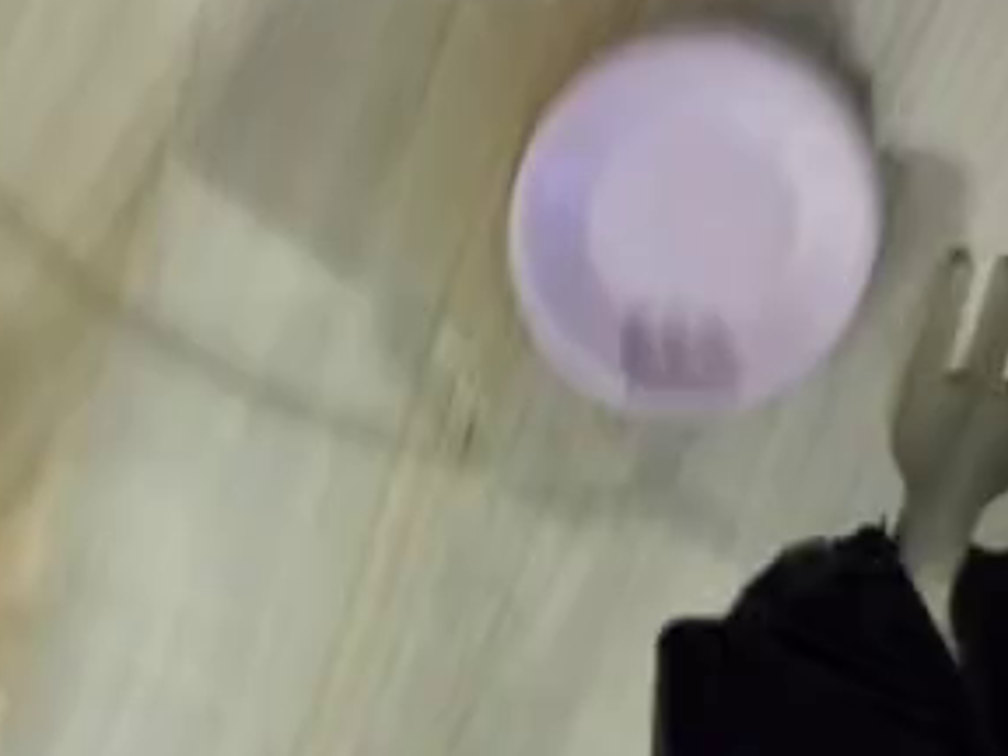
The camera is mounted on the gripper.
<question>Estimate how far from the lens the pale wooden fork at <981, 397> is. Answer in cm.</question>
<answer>19.9 cm</answer>
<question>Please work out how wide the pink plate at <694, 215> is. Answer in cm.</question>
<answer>7.9 cm</answer>
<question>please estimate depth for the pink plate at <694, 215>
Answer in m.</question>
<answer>0.277 m</answer>
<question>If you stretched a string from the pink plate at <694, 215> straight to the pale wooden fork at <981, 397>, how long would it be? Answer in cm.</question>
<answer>9.9 cm</answer>
